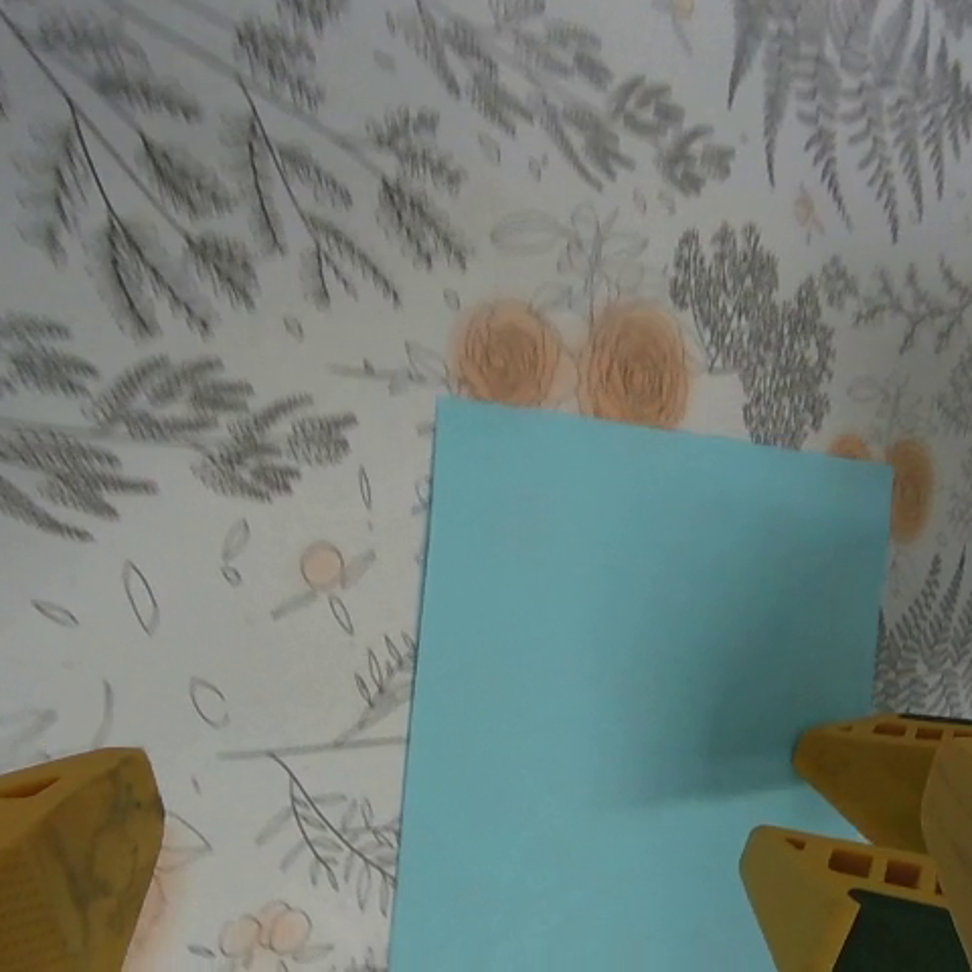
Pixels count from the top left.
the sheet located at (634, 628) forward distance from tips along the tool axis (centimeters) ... 11.3
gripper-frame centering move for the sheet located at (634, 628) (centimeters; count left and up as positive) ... (-2.7, -5.8)
